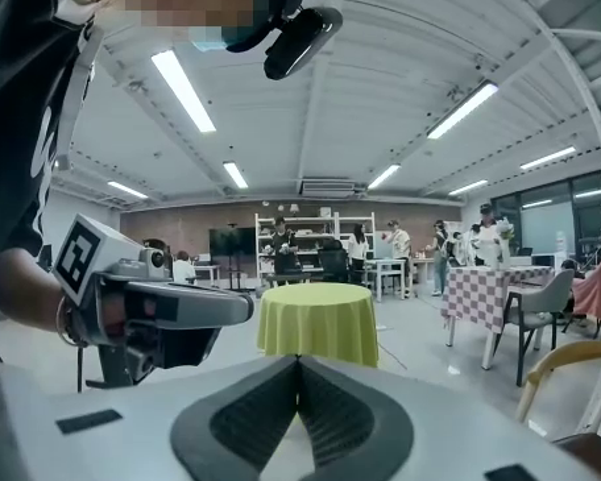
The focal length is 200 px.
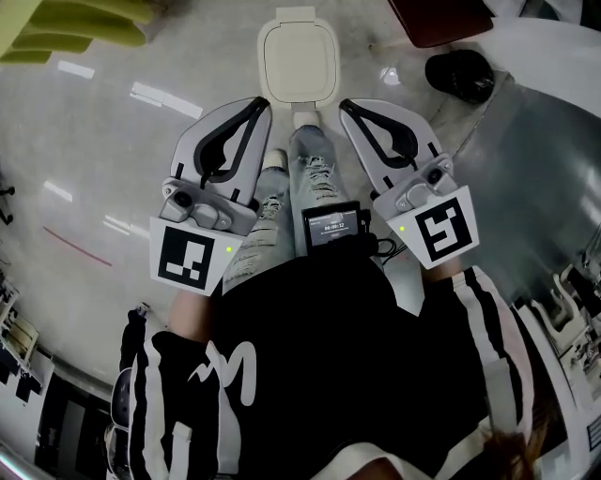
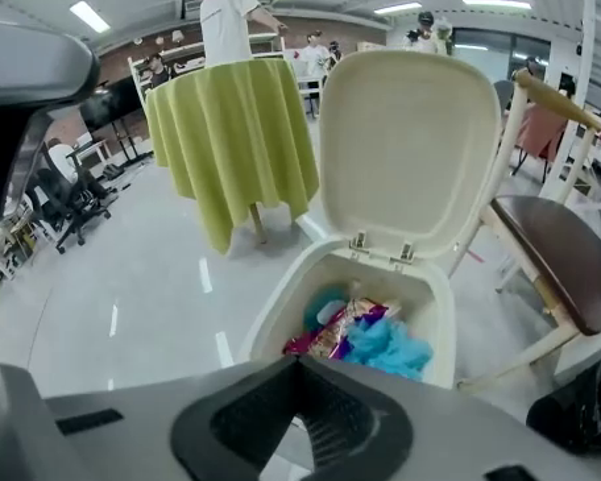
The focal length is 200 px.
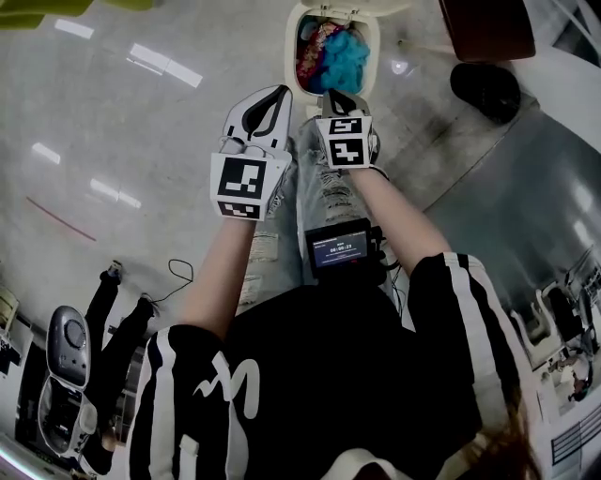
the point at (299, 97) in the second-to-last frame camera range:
0.71 m
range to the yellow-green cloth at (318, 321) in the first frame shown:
0.78 m
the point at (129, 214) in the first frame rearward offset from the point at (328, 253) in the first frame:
1.82 m
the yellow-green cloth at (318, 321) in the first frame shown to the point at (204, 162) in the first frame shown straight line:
4.00 m
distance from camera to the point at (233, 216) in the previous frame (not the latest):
0.73 m
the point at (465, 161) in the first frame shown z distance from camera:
3.41 m
